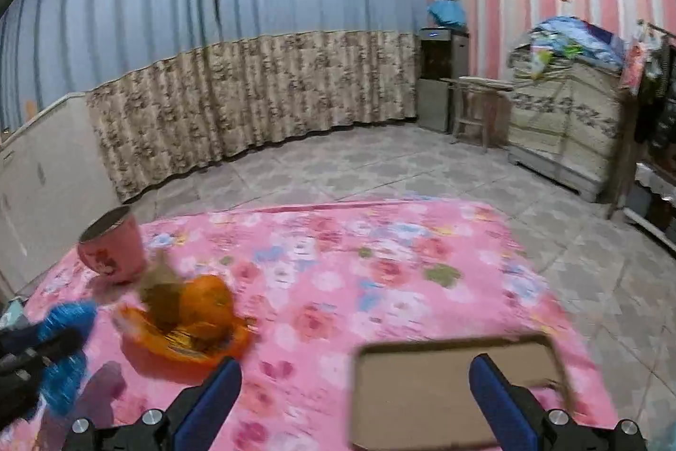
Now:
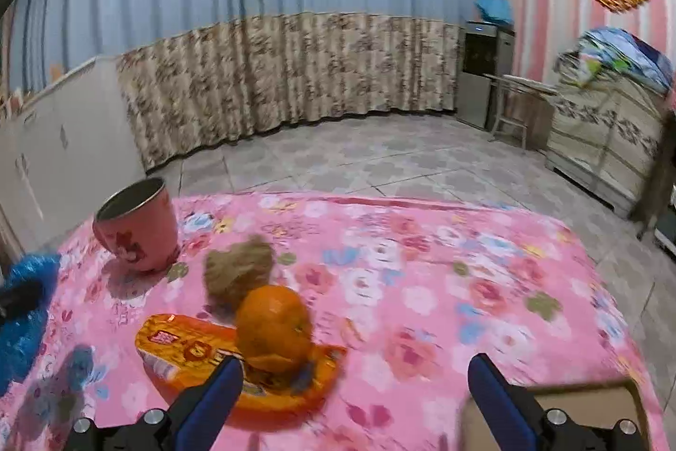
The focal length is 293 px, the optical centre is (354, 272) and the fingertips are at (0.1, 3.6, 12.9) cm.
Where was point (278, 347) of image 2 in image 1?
[205, 317]
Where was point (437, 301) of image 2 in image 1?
[341, 280]
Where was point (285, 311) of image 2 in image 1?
[210, 290]
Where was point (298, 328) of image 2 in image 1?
[220, 303]
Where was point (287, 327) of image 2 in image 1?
[210, 301]
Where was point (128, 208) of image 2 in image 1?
[102, 230]
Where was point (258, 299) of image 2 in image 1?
[195, 285]
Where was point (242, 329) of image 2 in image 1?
[183, 307]
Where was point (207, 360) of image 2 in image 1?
[165, 338]
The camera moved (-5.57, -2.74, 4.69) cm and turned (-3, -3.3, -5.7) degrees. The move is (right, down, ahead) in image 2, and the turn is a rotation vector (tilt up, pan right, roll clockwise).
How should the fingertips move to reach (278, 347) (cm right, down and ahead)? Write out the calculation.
In image 1: (205, 317)
Lens distortion: noticeable, but triangulation still works here
Corrected for the turn = (205, 317) rotated by (3, 3.3, 5.7) degrees = (224, 287)
Disparity in y = 287 − 347 = -60 px
Pixels from centre = 287 − 272 = 15 px
Depth = (focal length × move down − pixels from centre × move ahead) ÷ disparity = (293 × (-2.74) − 15 × 4.69) ÷ (-60) = (-802.82 − 70.35) ÷ (-60) = -873.17 ÷ (-60) = 14.6 cm
Right of the camera ≈ -4.0 cm
Down from the camera ≈ 3.9 cm
From the fingertips = (right, down, depth) − fingertips = (-4.0, 3.9, 14.6) − (0.1, 3.6, 12.9) = (-4.1, 0.3, 1.7) cm
Would the fingertips close on that exact spot? no
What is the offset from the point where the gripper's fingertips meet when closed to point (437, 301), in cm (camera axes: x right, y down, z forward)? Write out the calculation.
In image 1: (341, 280)
Lens distortion: small
Corrected for the turn = (341, 280) rotated by (3, 3.3, 5.7) degrees = (358, 264)
Disparity in x = 358 − 437 = -79 px
Pixels from centre = 358 − 354 = 4 px
Depth = (focal length × move right − pixels from centre × move ahead) ÷ disparity = (293 × (-5.57) − 4 × 4.69) ÷ (-79) = (-1632.01 − 18.76) ÷ (-79) = -1650.77 ÷ (-79) = 20.9 cm
Right of the camera ≈ 6.1 cm
Down from the camera ≈ 2.1 cm
From the fingertips = (right, down, depth) − fingertips = (6.1, 2.1, 20.9) − (0.1, 3.6, 12.9) = (6.0, -1.5, 8.0) cm
Would the fingertips close on that exact spot? no
